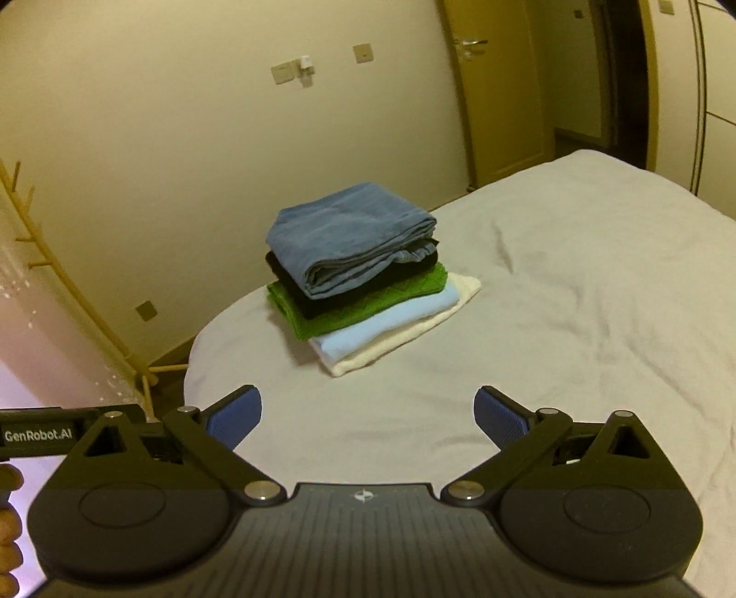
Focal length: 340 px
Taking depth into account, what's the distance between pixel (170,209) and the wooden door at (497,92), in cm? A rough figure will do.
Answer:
174 centimeters.
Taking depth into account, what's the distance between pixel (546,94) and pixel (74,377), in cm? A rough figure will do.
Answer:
271 centimeters.
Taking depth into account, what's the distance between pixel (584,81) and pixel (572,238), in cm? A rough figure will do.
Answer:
246 centimeters.
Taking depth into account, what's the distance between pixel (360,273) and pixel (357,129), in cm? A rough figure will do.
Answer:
124 centimeters.
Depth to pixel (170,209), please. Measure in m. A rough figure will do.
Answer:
1.30 meters.
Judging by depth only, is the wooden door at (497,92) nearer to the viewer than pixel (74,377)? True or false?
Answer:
False.
